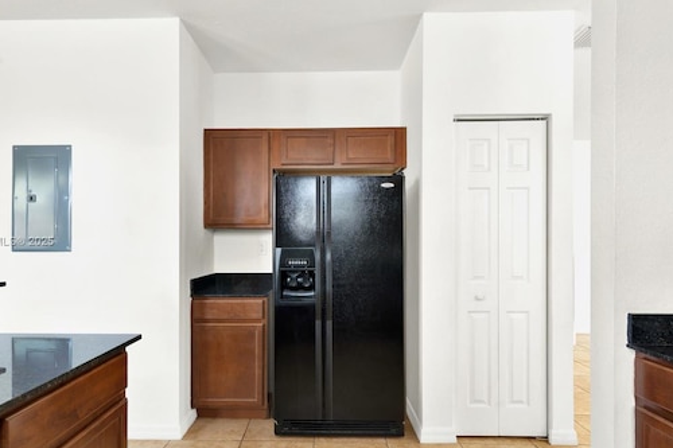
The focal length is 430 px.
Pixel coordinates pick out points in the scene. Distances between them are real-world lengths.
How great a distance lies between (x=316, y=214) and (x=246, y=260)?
1109 mm

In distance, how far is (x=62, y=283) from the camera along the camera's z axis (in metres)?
2.75

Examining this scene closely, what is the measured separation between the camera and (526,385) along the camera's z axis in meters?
2.86

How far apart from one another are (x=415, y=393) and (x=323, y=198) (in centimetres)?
151

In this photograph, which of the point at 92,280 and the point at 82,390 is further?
the point at 92,280

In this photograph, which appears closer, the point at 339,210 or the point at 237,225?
the point at 339,210

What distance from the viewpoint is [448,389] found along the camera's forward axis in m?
2.79

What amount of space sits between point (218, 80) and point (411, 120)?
173 centimetres

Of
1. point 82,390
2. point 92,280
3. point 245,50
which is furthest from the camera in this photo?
point 245,50

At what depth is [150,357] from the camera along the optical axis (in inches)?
109

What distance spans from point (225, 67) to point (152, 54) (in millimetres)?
886

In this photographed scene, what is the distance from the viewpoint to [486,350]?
2.87 m

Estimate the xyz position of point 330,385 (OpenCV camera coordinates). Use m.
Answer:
(-0.04, 1.09, 2.87)

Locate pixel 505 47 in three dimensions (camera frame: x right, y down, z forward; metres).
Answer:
(1.07, -1.12, 2.88)

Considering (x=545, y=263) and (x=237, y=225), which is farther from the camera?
(x=237, y=225)

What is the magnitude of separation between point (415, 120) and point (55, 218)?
252cm

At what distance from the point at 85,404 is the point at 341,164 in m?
2.59

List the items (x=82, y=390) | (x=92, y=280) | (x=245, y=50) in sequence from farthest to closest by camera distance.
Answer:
1. (x=245, y=50)
2. (x=92, y=280)
3. (x=82, y=390)

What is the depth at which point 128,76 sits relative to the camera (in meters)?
2.83

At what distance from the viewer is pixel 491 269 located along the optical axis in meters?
2.89

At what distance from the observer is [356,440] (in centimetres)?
280

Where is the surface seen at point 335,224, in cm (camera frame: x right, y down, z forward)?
(-1, 0, 288)

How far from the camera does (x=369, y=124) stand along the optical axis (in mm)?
3828
